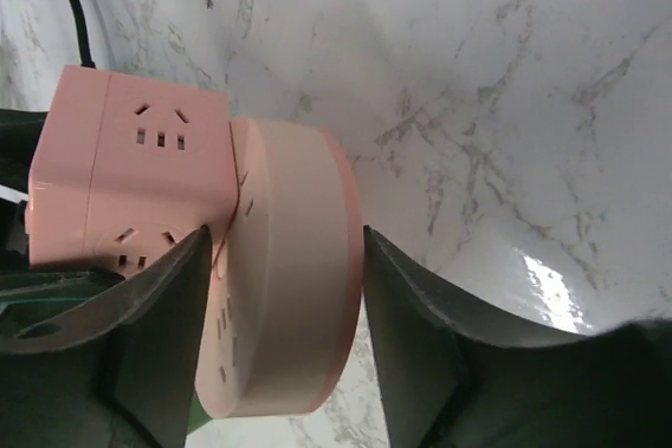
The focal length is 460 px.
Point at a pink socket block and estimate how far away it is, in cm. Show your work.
Position in the image: (134, 167)
Opposite edges: (32, 164), (237, 185)
Apparent size = √((237 - 32)² + (185 - 164)²) = 206 px
True size ≈ 5.7 cm
Distance from the camera = focal length × true size / apparent size = 460 × 5.7 / 206 = 12.7 cm
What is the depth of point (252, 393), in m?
0.124
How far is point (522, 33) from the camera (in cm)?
13.3
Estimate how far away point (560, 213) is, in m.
0.136
